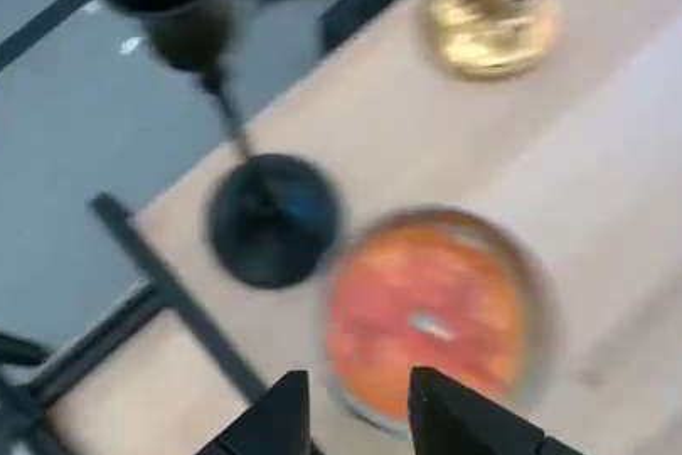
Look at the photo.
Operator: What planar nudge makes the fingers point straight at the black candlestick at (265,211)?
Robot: 1.2 inches to the left, 0.1 inches up
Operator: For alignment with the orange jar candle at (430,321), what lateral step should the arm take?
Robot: 1.2 inches to the right
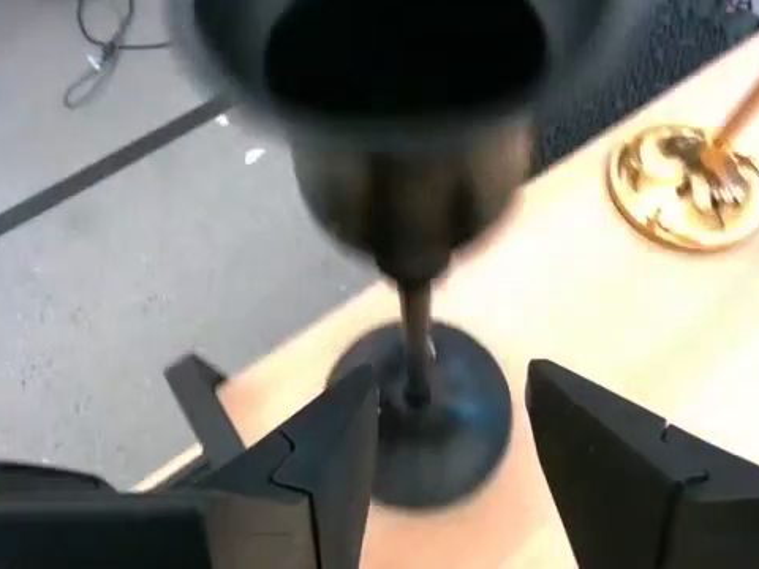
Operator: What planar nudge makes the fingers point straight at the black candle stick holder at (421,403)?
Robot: 0.1 inches to the left, 1.4 inches down
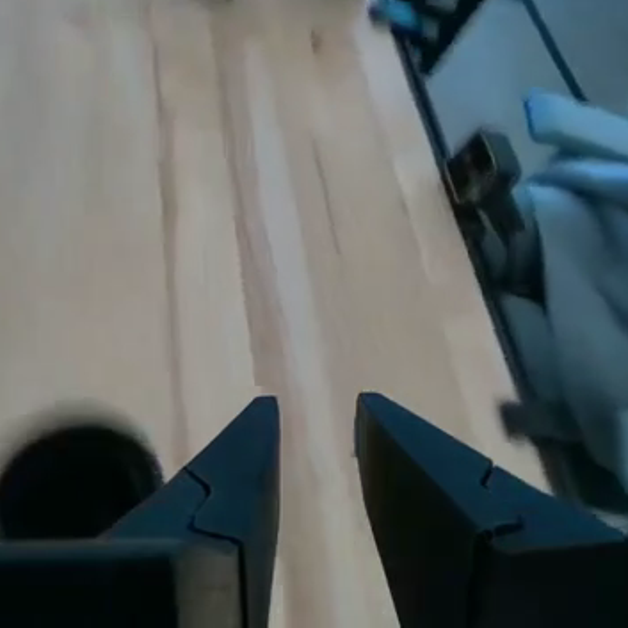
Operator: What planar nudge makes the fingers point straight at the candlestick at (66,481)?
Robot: 4.0 inches to the left, 4.3 inches down
